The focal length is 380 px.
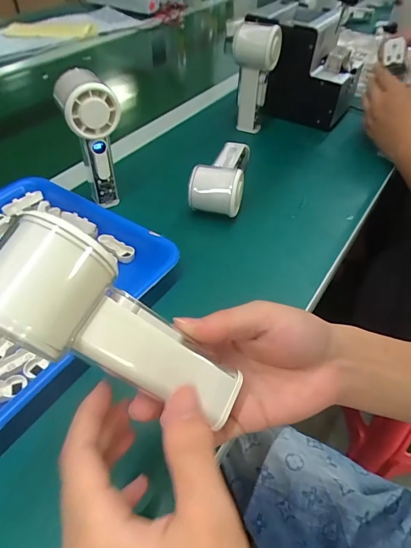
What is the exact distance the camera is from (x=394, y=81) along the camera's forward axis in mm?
575

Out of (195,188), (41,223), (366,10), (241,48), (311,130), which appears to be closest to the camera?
(41,223)

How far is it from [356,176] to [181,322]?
439 millimetres

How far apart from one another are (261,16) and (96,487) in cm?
67.0

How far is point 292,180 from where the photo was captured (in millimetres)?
538

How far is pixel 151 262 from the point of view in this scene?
40.8 centimetres

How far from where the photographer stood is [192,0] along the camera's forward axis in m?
1.309

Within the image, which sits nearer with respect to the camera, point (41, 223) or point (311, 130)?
point (41, 223)

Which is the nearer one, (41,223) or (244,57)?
(41,223)

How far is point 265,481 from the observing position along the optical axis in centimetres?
42.5

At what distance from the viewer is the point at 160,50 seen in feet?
3.978

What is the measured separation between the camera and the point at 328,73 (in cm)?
60.4

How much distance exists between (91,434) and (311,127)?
0.612m

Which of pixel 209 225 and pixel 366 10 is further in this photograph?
pixel 366 10

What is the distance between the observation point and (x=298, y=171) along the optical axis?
22.04 inches

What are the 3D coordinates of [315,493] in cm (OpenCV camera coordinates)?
(11.4, 22.8, 39.7)

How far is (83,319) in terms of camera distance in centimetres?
19.0

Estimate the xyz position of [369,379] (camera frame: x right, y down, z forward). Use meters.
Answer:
(0.113, 0.073, 0.263)

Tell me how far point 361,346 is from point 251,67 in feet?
1.559

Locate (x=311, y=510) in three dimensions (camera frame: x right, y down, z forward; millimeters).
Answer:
(109, 244, 393)

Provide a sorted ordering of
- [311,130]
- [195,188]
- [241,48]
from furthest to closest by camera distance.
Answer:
[311,130]
[241,48]
[195,188]

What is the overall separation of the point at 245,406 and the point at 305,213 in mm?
318
